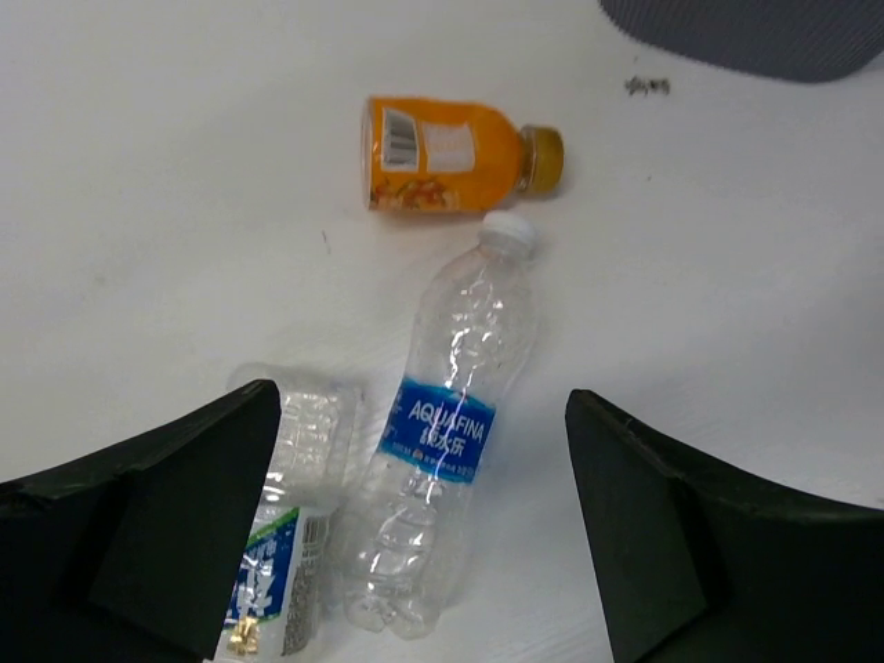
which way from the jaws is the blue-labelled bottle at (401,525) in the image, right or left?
Left
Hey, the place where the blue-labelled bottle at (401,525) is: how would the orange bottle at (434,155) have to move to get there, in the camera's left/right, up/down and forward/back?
Left: 2.0 cm, down: 20.6 cm and forward: 2.8 cm
